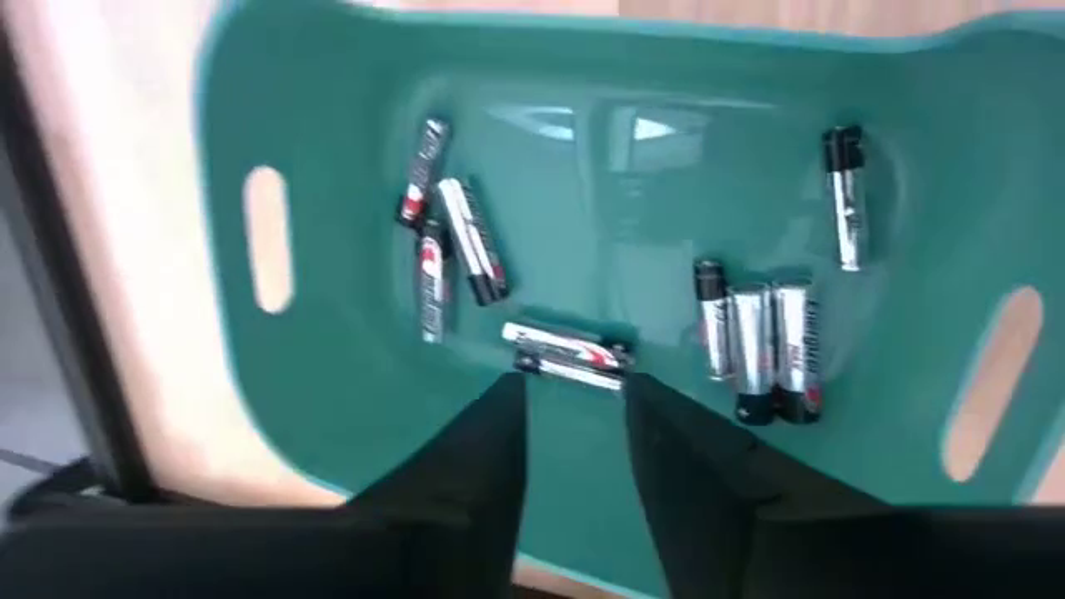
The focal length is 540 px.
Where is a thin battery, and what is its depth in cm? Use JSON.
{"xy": [589, 355], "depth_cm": 20.4}
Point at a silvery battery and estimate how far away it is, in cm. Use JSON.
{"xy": [792, 292], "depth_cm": 17.4}
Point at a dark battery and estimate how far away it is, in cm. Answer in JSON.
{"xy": [435, 132], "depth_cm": 19.8}
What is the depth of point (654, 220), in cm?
18.9
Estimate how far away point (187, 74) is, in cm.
23.3
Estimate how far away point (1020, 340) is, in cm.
16.5
